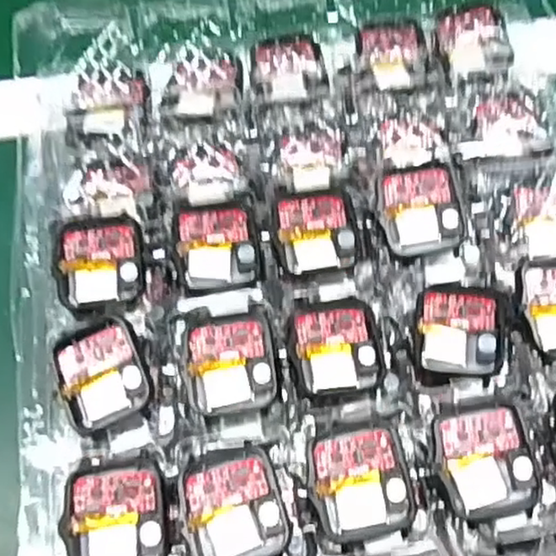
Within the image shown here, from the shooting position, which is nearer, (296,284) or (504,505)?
(504,505)

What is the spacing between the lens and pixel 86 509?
0.26 meters

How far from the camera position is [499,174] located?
12.26 inches

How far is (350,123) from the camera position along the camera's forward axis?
33.0 centimetres

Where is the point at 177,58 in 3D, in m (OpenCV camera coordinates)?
(-0.049, -0.111, 0.349)

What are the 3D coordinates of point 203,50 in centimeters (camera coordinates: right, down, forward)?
(-3.6, -11.5, 34.9)

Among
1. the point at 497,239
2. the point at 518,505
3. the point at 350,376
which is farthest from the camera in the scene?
the point at 497,239

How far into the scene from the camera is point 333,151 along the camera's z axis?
0.33 m

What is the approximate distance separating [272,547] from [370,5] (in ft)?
0.88

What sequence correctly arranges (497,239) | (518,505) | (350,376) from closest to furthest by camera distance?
(518,505), (350,376), (497,239)

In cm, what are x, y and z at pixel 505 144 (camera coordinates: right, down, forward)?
(11.0, -6.4, 31.7)

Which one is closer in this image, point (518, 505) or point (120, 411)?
point (518, 505)

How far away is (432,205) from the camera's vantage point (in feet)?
0.99

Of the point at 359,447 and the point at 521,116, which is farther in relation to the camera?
the point at 521,116

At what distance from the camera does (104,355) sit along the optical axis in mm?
283

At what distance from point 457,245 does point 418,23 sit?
0.13 metres

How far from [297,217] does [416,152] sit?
0.07 metres

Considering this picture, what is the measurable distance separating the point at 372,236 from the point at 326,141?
0.06 meters

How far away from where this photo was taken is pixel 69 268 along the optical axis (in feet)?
0.99

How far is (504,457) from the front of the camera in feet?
0.83

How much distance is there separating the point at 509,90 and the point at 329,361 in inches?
6.51

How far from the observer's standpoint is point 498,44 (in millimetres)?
338

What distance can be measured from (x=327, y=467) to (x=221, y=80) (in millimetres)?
203
